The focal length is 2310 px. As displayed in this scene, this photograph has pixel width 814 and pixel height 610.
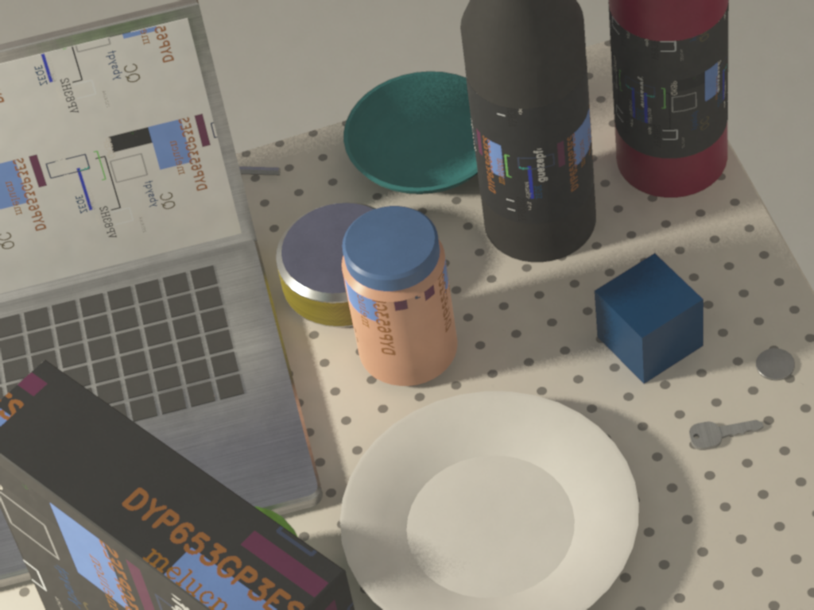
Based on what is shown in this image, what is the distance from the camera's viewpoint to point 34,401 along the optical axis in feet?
3.695

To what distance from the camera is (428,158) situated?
5.239 feet

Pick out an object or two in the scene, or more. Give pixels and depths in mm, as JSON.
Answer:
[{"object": "coin", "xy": [775, 364], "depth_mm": 1460}, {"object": "jar", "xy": [399, 295], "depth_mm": 1406}]

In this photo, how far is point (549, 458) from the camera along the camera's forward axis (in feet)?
4.684

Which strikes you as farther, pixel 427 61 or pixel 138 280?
pixel 427 61

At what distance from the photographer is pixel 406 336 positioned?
1.435 meters

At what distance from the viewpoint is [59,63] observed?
1.425m

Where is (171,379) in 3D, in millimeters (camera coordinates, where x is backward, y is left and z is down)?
(-1490, 152, 48)

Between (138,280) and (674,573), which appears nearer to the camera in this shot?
(674,573)

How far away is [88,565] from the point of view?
3.713 feet

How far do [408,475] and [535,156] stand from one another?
8.49 inches

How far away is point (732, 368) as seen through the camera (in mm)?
1464

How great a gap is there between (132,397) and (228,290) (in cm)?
10.2

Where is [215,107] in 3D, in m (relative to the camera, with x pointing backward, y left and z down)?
(-1.475, 0.123, -0.126)

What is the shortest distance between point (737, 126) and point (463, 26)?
1.230m

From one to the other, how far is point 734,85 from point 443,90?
1.078 m

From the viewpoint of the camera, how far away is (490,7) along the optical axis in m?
1.378
